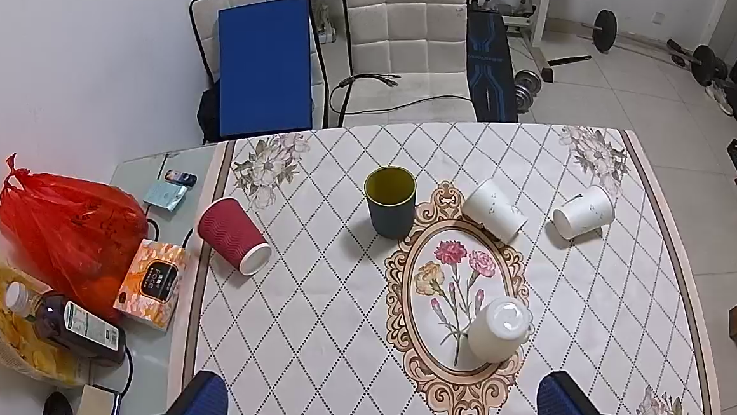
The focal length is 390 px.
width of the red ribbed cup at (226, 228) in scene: 7.2 centimeters
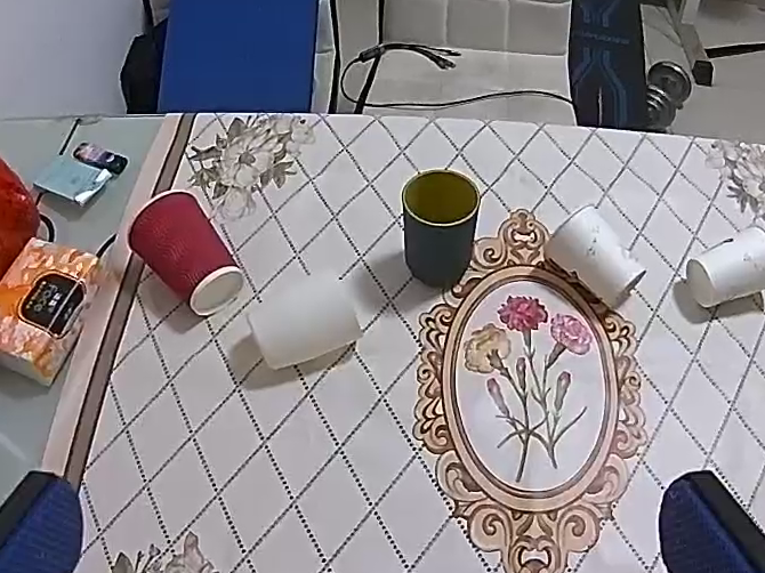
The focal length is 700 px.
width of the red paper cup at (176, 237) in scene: 7.0 centimeters
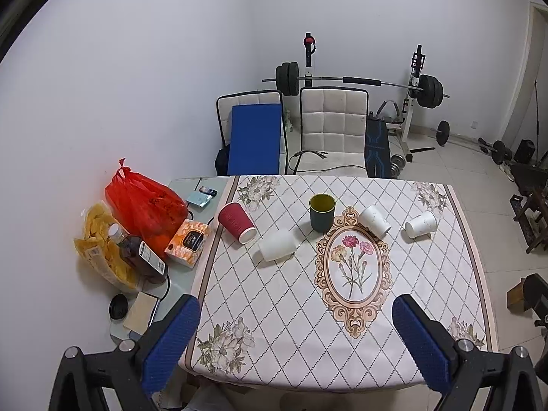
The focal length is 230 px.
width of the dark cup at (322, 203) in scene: 6.3 centimeters
